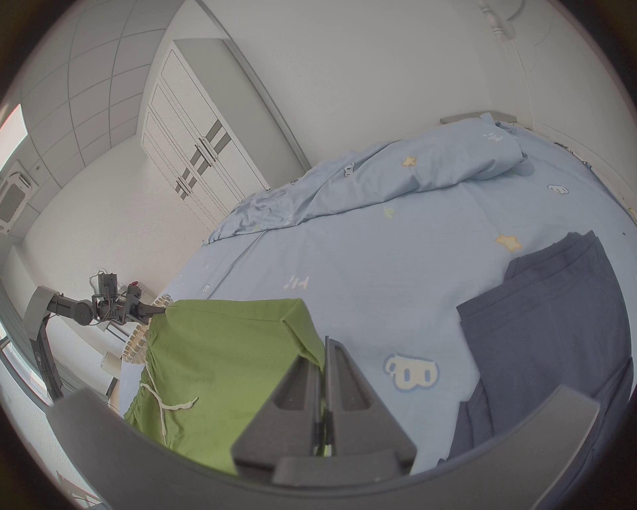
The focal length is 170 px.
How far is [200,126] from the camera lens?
96.5 cm

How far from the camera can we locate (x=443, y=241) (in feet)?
0.706

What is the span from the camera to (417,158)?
323 millimetres

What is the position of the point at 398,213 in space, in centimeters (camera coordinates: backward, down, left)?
(-31.5, -8.3, -16.1)

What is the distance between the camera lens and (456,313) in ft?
0.472

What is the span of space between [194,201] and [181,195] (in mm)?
291

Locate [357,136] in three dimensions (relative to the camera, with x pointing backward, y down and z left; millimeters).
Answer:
(-1140, -908, -306)

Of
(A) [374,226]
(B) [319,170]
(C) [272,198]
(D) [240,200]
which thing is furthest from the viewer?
(D) [240,200]

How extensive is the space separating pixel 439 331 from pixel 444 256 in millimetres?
104

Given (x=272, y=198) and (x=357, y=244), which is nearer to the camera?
(x=357, y=244)

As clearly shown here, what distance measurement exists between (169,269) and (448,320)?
3264 millimetres

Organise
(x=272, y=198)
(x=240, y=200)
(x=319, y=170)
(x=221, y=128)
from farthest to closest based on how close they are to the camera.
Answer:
1. (x=240, y=200)
2. (x=221, y=128)
3. (x=272, y=198)
4. (x=319, y=170)

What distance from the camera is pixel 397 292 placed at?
200mm

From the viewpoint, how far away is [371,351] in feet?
0.540

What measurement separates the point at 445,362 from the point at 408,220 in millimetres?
236

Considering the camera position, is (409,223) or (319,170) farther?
(319,170)

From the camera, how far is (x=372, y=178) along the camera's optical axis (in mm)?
386

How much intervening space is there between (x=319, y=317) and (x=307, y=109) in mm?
1531

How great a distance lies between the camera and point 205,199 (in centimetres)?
163.9

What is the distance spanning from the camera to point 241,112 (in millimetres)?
983

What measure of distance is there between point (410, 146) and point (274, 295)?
1.581 ft

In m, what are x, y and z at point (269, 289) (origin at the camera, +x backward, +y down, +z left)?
(-0.336, 0.068, 0.095)
